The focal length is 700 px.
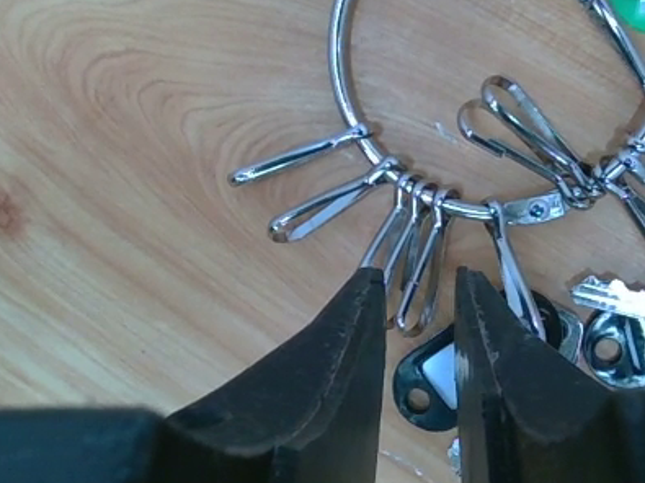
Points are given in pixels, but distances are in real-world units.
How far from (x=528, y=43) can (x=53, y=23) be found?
0.13 meters

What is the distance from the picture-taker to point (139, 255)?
0.653 feet

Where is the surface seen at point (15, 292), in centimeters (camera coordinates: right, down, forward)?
(-8.5, 1.4, 21.2)

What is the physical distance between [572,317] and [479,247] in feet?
0.10

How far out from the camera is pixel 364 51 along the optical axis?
0.569 feet

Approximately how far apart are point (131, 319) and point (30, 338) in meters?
0.03

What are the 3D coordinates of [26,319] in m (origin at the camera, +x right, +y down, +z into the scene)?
(-0.082, 0.022, 0.212)

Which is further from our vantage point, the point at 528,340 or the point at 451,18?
the point at 451,18

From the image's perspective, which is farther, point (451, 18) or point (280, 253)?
point (280, 253)

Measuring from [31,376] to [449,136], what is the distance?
138mm

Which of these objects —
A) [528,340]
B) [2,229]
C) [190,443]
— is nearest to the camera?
[190,443]

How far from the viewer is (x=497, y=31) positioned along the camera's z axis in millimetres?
164

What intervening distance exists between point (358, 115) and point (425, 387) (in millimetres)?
72

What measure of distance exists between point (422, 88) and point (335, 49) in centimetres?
2.4

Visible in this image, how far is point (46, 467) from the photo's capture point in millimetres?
35

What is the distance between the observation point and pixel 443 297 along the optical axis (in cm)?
17.9

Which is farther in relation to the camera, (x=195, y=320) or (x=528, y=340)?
(x=195, y=320)

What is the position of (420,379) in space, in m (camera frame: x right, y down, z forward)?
(0.026, 0.035, 0.181)

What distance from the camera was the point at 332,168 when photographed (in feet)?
0.59

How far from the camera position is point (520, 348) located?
9.6 cm

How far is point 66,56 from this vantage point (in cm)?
19.6

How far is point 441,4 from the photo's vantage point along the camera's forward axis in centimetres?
16.6

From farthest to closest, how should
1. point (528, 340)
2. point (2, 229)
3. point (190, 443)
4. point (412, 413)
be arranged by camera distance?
1. point (2, 229)
2. point (412, 413)
3. point (528, 340)
4. point (190, 443)
